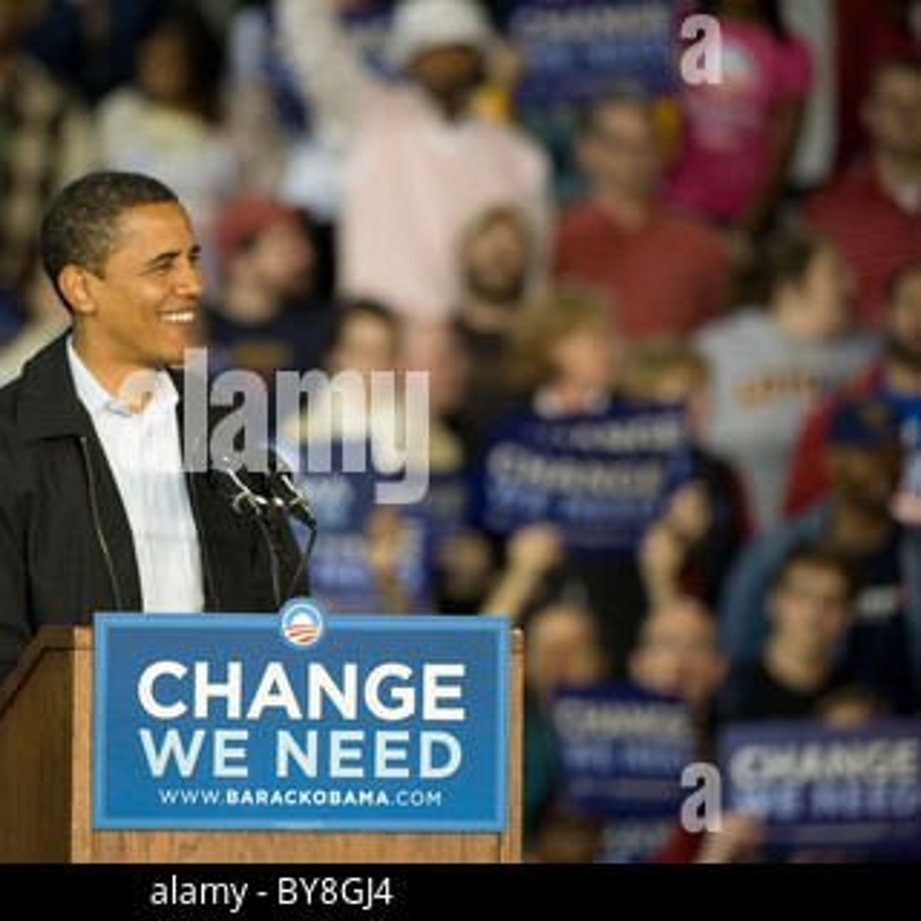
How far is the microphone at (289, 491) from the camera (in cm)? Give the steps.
Edge pixels: (273, 455), (314, 532)
Actual span parallel to the image plane ~ 12.6 cm
Apparent span = sqrt((314 - 273)**2 + (532 - 455)**2) = 87 px
Focal length ~ 5010 px
Depth = focal length * actual span / apparent span = 5010 * 12.6 / 87 = 725.6 cm
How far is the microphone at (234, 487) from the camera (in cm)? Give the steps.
Edge pixels: (207, 481), (266, 481)
Actual span parallel to the image plane ~ 8.4 cm
Apparent span = 266 - 207 = 59 px
Depth = focal length * actual span / apparent span = 5010 * 8.4 / 59 = 713.3 cm
